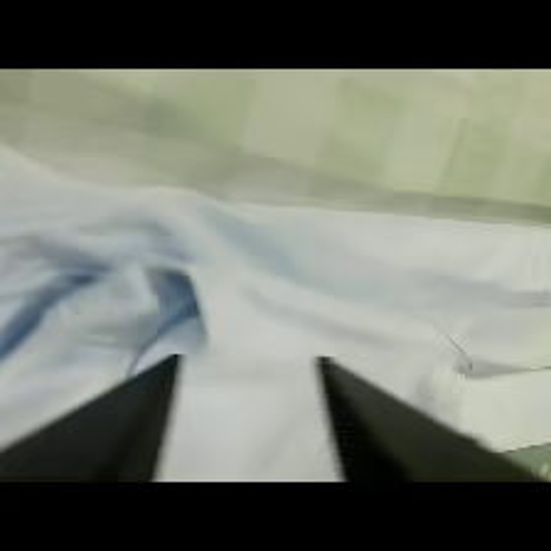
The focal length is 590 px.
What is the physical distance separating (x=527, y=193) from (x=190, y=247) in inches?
8.21

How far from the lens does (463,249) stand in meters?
0.325

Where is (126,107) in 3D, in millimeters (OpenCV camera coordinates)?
(-45, -61, 203)

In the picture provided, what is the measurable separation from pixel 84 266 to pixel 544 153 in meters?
0.260

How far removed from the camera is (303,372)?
296mm

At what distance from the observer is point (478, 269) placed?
337 mm

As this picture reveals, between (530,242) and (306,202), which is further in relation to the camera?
(530,242)

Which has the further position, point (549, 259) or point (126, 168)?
point (549, 259)

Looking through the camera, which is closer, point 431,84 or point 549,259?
point 431,84

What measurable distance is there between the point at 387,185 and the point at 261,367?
104 millimetres

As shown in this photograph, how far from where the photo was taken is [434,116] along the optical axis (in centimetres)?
27.8

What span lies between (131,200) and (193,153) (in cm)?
2.9

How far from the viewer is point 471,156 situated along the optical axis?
0.986 ft

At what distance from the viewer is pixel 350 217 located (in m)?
0.274

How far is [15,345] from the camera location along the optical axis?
0.709ft

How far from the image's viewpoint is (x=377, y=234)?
0.942 feet

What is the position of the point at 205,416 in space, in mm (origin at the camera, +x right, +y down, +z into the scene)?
(-24, 61, 273)

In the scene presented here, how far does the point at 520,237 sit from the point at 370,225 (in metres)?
0.120

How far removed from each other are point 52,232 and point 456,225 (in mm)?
207

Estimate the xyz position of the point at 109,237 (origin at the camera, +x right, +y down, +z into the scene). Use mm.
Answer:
(-55, -18, 219)

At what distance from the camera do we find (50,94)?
189 mm
